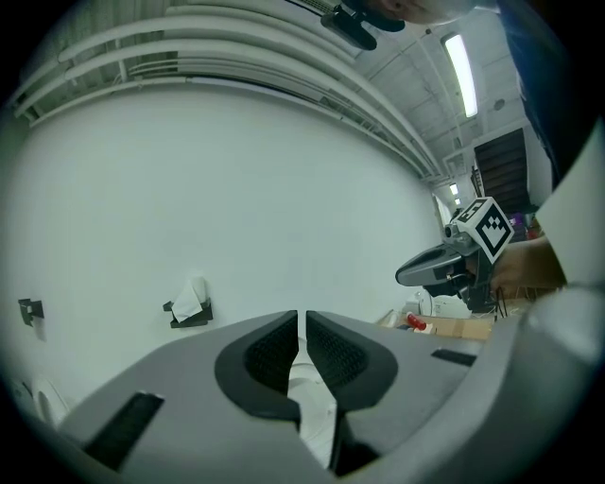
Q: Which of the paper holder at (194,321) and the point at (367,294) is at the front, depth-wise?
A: the paper holder at (194,321)
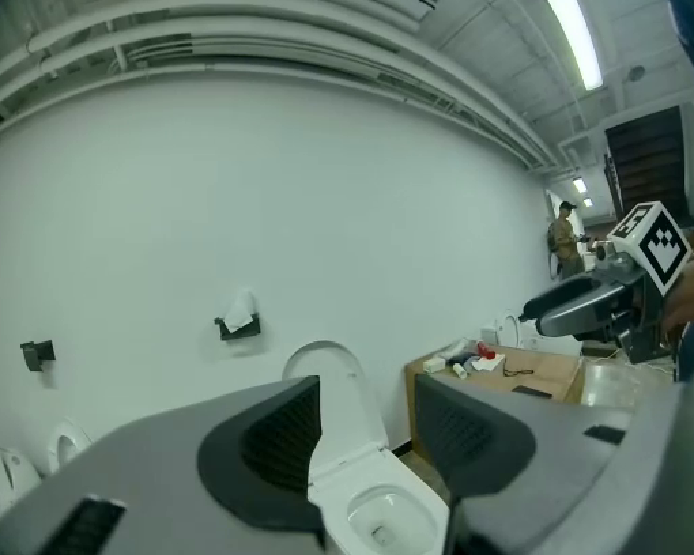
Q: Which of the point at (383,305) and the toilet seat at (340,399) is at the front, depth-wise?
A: the toilet seat at (340,399)
